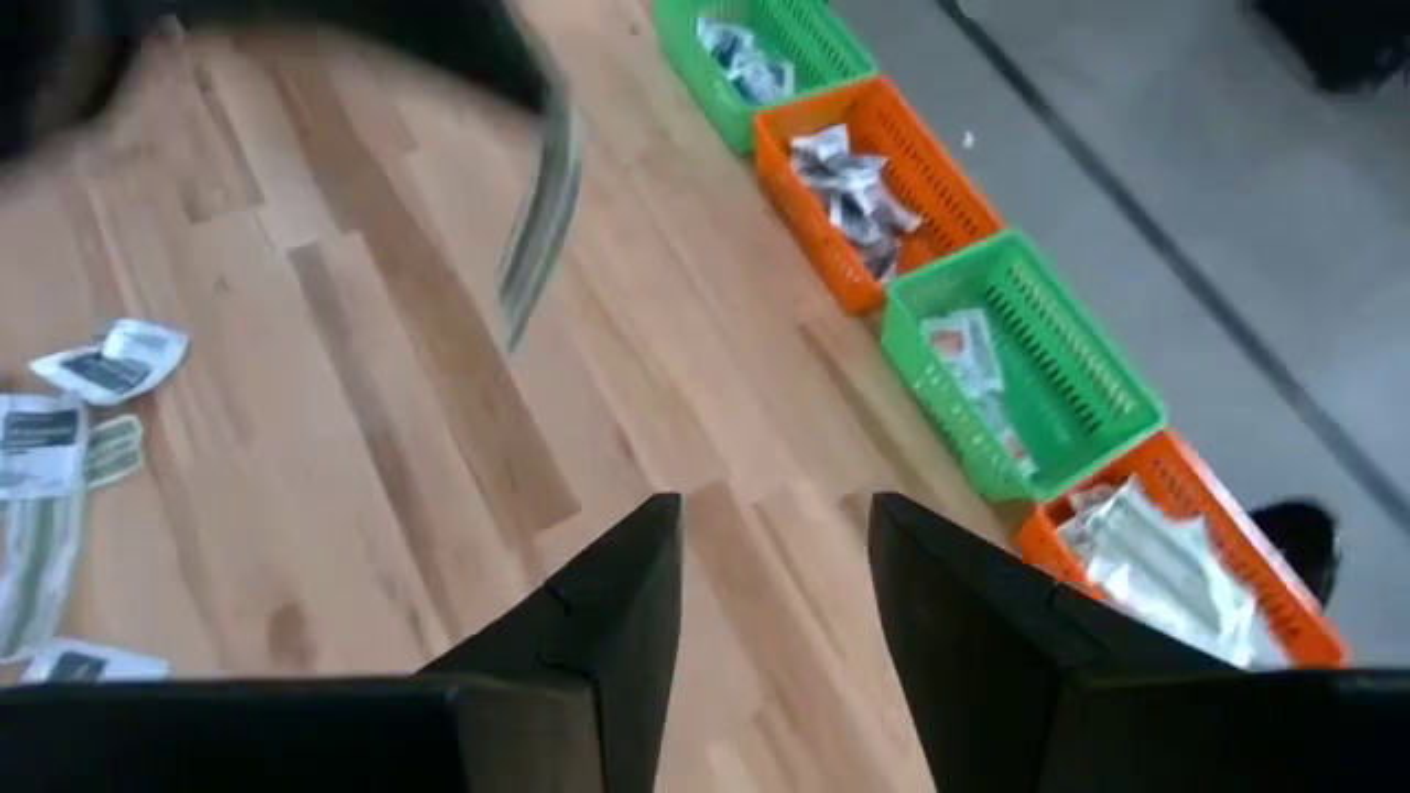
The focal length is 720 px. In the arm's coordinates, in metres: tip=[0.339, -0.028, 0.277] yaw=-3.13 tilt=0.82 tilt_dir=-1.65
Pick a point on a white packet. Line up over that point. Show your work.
White packet: pixel (111, 373)
Going straight down, the gripper lands at: (681, 677)
Offset right in the image ≈ -0.311 m
Offset up in the image ≈ 0.146 m
Image right, in the arm's axes = (cos(yaw), sin(yaw)) = (cos(-3.13), sin(-3.13)) = (-1.000, -0.012)
Image up, in the arm's axes = (-sin(yaw), cos(yaw)) = (0.012, -1.000)
Move = offset right × image right + offset up × image up = -0.311 × (-1.000, -0.012) + 0.146 × (0.012, -1.000) = (0.313, -0.142) m
Target = tip + move = (0.339, -0.028) + (0.313, -0.142) = (0.652, -0.170) m
Distance to move = √(0.313² + (-0.142)²) = 0.344 m
Lined up already (within 0.02 m)? 0.344 ≥ 0.02, so no
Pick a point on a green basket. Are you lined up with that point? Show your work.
Green basket: pixel (1085, 408)
Going straight down, the gripper lands at: (681, 677)
Offset right in the image ≈ 0.255 m
Offset up in the image ≈ 0.163 m
Image right, in the arm's axes = (cos(yaw), sin(yaw)) = (cos(-3.13), sin(-3.13)) = (-1.000, -0.012)
Image up, in the arm's axes = (-sin(yaw), cos(yaw)) = (0.012, -1.000)
Move = offset right × image right + offset up × image up = 0.255 × (-1.000, -0.012) + 0.163 × (0.012, -1.000) = (-0.253, -0.166) m
Target = tip + move = (0.339, -0.028) + (-0.253, -0.166) = (0.086, -0.194) m
Distance to move = √((-0.253)² + (-0.166)²) = 0.303 m
Lined up (within 0.02 m)? 0.303 ≥ 0.02, so no
